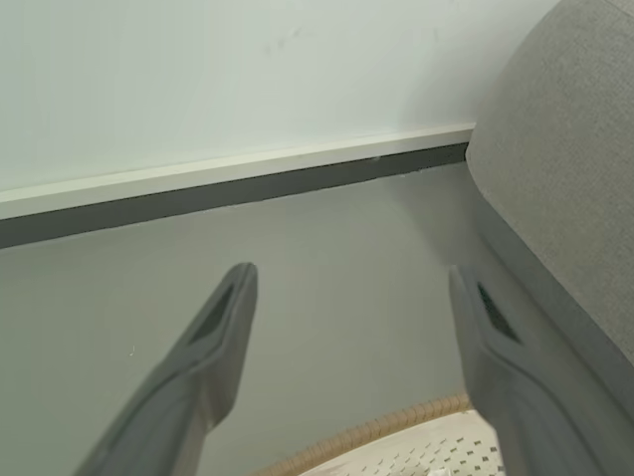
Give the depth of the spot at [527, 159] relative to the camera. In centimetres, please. Looks like 45.3 cm.
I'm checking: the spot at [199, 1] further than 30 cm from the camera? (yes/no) Yes.
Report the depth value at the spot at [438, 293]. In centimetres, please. About 56.9 cm.
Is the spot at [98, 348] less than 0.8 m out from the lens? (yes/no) Yes.
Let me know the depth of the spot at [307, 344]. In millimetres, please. About 511 mm from the camera.
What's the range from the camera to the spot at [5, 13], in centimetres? I'd estimate 39.4 cm.
